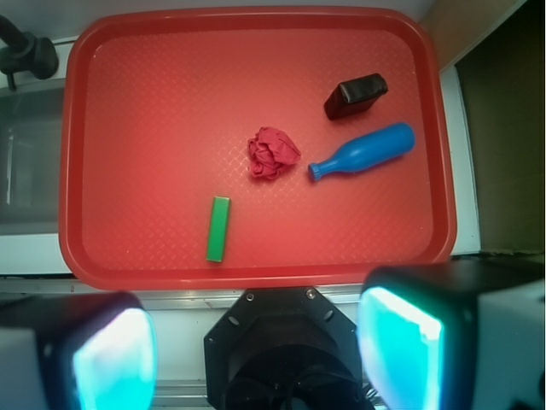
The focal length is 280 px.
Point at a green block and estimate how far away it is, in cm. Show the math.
Pixel: (217, 227)
Edges: (214, 262), (222, 197)
Apparent span = √((222 - 214)² + (262 - 197)²) = 65 px
True span ≈ 6.3 cm
Depth = focal length × true span / apparent span = 280 × 6.3 / 65 = 27.1 cm
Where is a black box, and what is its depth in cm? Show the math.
Pixel: (357, 96)
Edges: (324, 106), (387, 85)
Apparent span = √((387 - 324)² + (106 - 85)²) = 66 px
True span ≈ 6.3 cm
Depth = focal length × true span / apparent span = 280 × 6.3 / 66 = 26.7 cm
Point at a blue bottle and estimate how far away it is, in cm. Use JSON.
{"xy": [366, 150], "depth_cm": 27.3}
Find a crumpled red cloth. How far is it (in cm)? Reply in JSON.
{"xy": [273, 152], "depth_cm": 25.4}
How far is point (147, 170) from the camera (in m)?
0.293
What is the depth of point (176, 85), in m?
0.302
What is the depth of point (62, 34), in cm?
30.4
